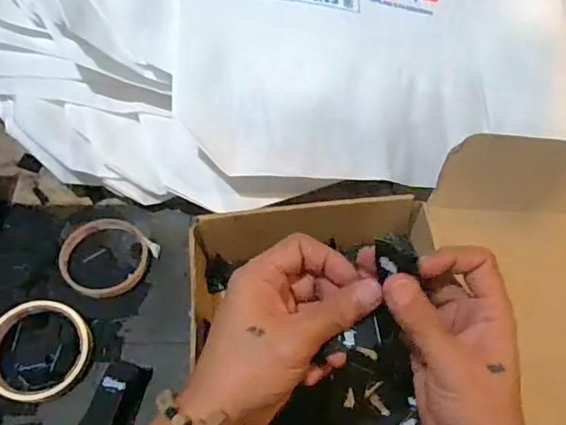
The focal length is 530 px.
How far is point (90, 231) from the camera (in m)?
0.513
